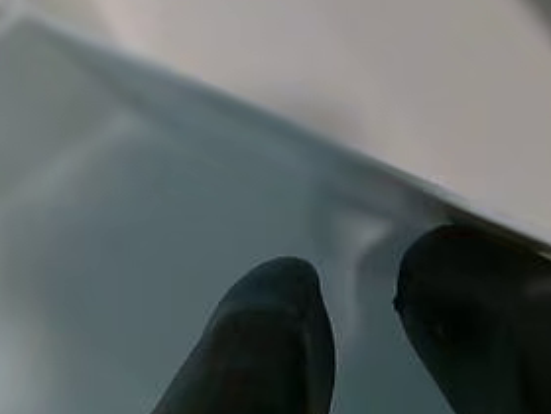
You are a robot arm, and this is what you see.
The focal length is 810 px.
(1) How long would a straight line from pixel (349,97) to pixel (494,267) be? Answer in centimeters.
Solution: about 5.3 centimeters
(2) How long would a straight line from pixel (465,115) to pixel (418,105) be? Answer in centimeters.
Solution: about 0.8 centimeters
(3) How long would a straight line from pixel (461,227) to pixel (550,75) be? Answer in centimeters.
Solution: about 3.7 centimeters
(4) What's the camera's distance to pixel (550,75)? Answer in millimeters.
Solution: about 125 millimeters
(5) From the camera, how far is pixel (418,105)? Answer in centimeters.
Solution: about 12.8 centimeters
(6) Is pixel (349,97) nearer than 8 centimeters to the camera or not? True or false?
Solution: false
